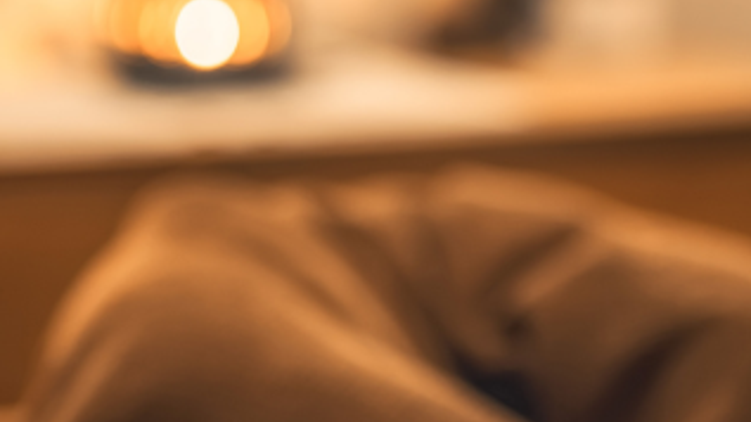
* **the candle holder near (197, 20) depth:** 1.45 m
* **the spot at (62, 145) depth:** 1.33 m
* **the spot at (195, 373) depth:** 0.91 m
* **the spot at (219, 344) depth:** 0.91 m
* **the spot at (467, 143) depth:** 1.41 m
* **d(the spot at (467, 143), the candle holder near (197, 20)):** 0.21 m
